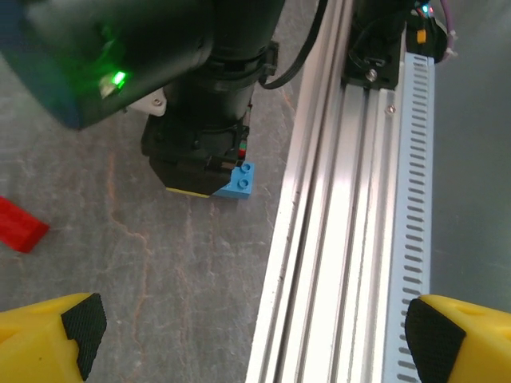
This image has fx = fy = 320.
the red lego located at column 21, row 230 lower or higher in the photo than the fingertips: higher
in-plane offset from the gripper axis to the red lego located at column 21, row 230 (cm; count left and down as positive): 21.9, 8.8
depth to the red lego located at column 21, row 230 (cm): 29.1
